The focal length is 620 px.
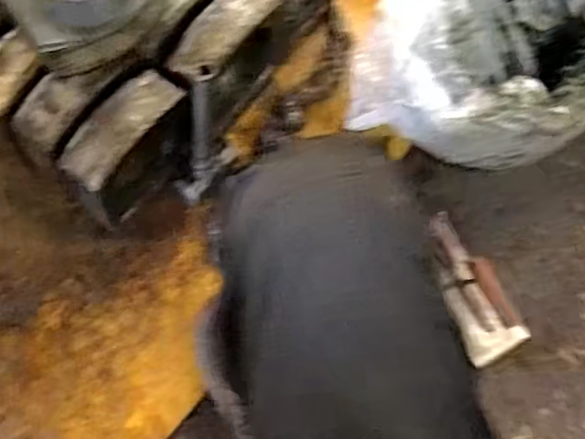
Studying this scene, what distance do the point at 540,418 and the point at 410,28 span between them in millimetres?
528

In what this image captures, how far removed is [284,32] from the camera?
0.90 metres

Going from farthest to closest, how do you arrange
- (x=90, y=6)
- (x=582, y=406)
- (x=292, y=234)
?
(x=582, y=406)
(x=90, y=6)
(x=292, y=234)

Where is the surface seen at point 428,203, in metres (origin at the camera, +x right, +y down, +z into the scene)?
(0.174, -0.022, 0.866)

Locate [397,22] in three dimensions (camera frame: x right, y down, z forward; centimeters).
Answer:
(13.2, -26.0, 83.9)

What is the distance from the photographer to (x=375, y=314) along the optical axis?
1.130 feet

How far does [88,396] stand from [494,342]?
52.5 centimetres

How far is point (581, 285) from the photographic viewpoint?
933 mm

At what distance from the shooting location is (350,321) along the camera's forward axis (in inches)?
13.46

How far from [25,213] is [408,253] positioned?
635mm

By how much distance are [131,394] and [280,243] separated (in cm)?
50.0

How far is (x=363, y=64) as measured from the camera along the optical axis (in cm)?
89.6

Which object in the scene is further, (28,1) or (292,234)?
(28,1)

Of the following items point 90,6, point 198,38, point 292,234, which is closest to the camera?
point 292,234

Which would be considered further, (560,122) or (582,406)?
(582,406)

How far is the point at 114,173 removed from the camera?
68.2cm

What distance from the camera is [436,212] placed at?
2.912 ft

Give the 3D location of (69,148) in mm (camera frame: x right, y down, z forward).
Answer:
(-255, -81, 671)

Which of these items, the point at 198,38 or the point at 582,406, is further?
the point at 582,406

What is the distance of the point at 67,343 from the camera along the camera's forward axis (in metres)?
0.76

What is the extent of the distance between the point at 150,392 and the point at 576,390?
55.6 centimetres

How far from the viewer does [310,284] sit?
1.110 ft

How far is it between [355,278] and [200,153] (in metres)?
0.48
